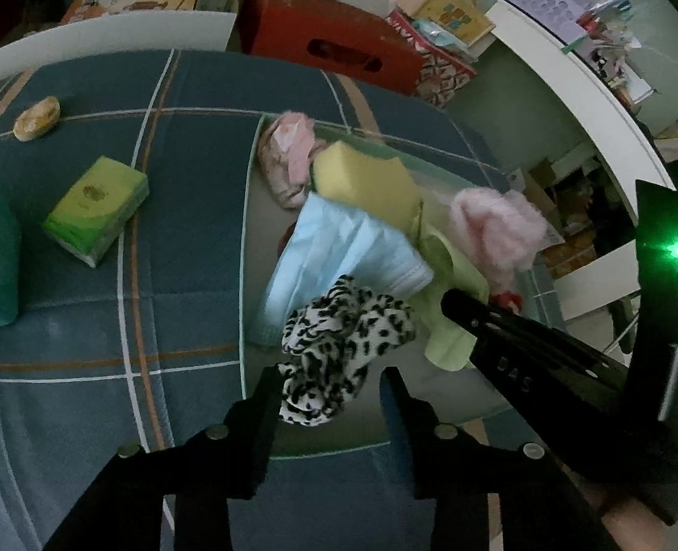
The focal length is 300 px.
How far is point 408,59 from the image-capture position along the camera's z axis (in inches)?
18.31

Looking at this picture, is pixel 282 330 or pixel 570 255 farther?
pixel 570 255

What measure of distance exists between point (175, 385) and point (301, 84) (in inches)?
13.14

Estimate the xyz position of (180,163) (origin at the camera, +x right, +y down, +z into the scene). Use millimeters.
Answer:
(-116, -86, 192)

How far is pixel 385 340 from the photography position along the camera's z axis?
11.9cm

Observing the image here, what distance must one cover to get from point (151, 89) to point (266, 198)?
179mm

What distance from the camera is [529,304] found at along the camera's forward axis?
0.932 ft

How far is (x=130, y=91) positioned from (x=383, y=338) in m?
0.305

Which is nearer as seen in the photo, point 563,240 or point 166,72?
point 166,72

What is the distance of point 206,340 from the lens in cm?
15.6

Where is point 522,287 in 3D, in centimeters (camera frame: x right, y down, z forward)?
(20.6, 1.0, 29.5)

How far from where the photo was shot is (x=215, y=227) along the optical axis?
7.29 inches

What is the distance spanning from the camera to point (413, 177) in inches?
11.50

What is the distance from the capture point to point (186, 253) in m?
0.170

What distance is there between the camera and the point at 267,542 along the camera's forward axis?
119 millimetres

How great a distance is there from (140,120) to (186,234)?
128 mm

